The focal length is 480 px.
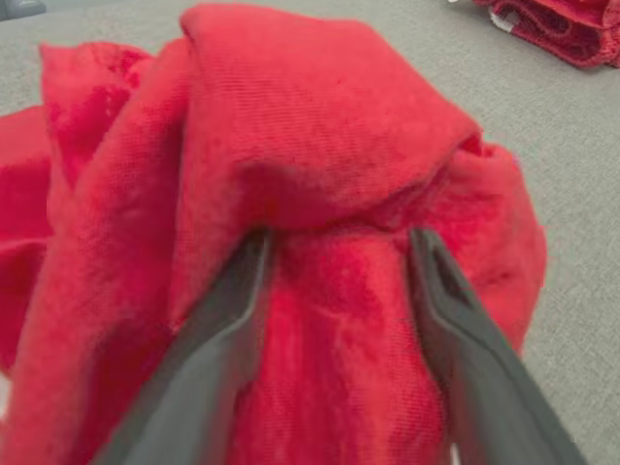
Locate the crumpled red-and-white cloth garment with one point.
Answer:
(308,107)

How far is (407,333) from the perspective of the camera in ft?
0.291

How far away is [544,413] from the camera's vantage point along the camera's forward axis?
0.065 m

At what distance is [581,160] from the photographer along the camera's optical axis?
0.278 m

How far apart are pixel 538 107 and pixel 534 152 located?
0.058m

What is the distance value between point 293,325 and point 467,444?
0.125 feet

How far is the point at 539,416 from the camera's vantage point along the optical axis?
6.5 cm

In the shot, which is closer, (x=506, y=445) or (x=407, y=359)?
(x=506, y=445)

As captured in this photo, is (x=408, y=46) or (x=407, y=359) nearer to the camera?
(x=407, y=359)

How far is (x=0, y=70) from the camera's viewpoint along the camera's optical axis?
0.798 feet

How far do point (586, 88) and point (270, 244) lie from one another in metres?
0.348

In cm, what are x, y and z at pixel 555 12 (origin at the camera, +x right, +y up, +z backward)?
(19.8, 17.8, -36.7)

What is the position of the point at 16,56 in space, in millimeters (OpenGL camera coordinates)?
(-159, 96, -255)

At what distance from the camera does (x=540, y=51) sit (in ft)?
1.224

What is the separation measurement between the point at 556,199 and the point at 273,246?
0.670 feet

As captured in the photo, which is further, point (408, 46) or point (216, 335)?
point (408, 46)

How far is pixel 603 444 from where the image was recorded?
0.168 m

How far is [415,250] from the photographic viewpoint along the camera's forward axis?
0.316 ft
